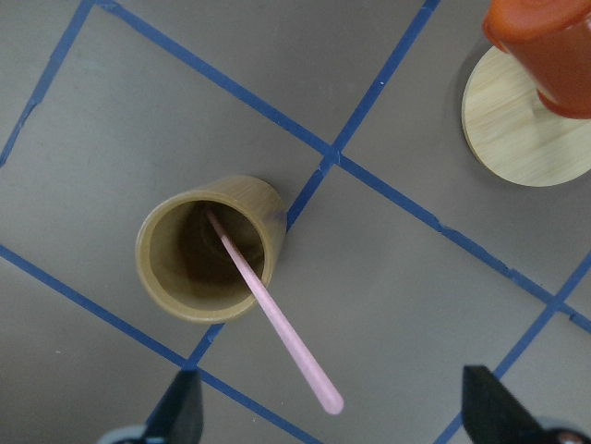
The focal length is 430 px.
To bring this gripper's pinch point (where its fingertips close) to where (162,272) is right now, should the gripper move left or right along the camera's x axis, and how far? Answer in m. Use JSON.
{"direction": "left", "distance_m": 0.100}

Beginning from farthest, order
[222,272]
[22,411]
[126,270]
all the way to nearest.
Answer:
[22,411] > [126,270] > [222,272]

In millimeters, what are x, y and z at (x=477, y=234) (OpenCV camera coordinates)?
(153, 13, 370)

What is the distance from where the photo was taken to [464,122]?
0.344 m

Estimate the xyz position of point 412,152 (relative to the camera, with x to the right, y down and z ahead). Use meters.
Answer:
(0.094, -0.056, 0.360)

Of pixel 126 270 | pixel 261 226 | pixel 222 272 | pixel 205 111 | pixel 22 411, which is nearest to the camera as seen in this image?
pixel 261 226

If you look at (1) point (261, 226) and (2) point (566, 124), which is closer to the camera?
(1) point (261, 226)

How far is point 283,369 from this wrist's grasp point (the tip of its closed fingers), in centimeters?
25.5

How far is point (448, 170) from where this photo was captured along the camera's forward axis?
362mm

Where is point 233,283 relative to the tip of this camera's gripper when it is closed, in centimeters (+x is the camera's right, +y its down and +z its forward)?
(-6.1, -1.3, 15.4)

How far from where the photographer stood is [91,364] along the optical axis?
0.408m

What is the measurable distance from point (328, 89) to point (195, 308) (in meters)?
0.206

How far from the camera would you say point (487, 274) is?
37.6 centimetres

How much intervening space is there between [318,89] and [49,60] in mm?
229

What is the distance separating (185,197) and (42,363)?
0.936ft

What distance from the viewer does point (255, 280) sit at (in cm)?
25.6

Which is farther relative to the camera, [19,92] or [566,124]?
[19,92]

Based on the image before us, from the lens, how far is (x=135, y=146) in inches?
14.56

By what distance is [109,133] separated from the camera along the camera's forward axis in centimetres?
36.9

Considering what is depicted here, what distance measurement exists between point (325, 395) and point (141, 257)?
0.472 feet

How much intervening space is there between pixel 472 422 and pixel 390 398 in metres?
0.283

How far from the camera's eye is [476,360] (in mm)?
390

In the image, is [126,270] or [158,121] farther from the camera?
[126,270]

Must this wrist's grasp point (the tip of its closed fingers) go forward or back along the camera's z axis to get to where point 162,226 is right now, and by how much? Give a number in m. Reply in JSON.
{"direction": "forward", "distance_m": 0.113}

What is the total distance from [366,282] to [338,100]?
160mm

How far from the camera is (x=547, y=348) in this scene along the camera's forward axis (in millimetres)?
386

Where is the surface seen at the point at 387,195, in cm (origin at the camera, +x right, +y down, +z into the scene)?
(7.4, -2.0, 36.8)
